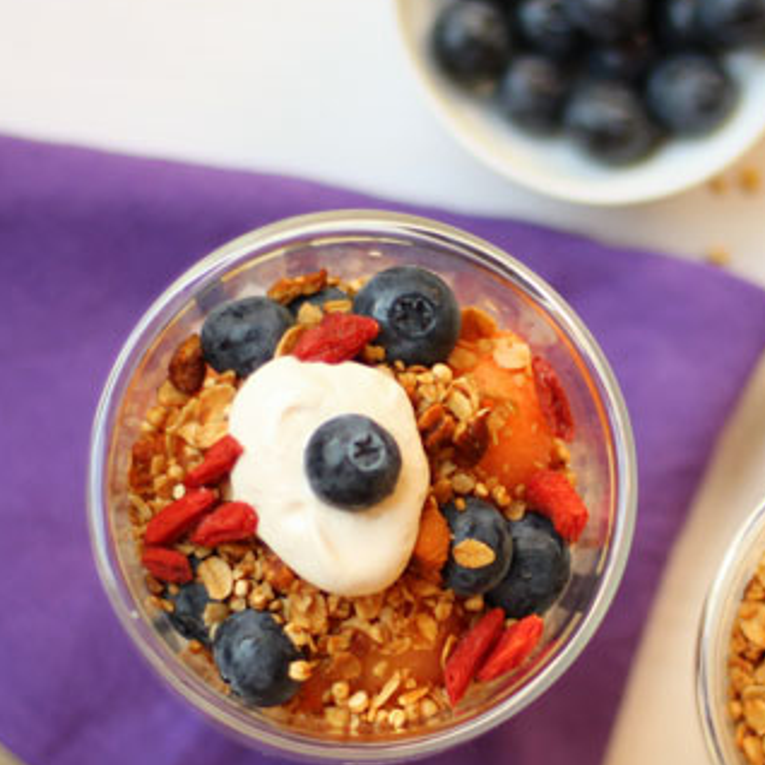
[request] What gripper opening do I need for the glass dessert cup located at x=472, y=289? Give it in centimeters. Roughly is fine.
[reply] 9
